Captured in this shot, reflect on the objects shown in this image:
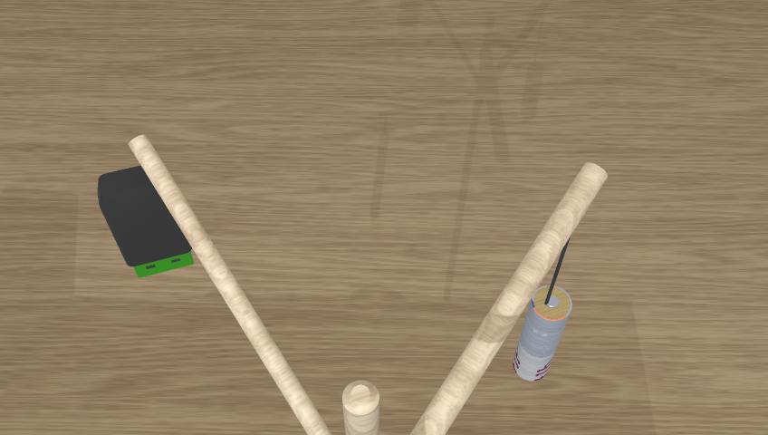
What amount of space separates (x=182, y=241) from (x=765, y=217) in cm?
149.6

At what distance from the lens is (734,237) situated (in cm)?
152.9

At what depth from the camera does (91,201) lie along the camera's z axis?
1572 mm

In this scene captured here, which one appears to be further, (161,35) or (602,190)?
(161,35)

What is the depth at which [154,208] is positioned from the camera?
267mm

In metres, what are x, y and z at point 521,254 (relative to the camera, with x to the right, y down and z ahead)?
(0.251, 0.067, 1.507)

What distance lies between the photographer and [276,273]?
1481 mm

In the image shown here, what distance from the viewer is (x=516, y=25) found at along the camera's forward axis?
186.1 cm

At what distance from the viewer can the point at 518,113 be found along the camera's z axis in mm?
1707

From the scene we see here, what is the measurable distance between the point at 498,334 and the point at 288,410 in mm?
1104

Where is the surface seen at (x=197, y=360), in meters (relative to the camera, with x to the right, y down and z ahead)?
(-0.312, 0.239, 1.382)

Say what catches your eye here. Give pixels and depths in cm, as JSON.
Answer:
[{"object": "battery", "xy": [542, 333], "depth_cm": 37.7}]

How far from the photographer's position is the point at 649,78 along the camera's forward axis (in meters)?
1.77

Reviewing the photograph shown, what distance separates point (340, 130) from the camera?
167.8 centimetres

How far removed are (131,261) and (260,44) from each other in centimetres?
159.8

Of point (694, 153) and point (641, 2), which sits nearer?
point (694, 153)

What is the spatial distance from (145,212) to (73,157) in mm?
1474

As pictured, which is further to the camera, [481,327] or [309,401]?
[481,327]
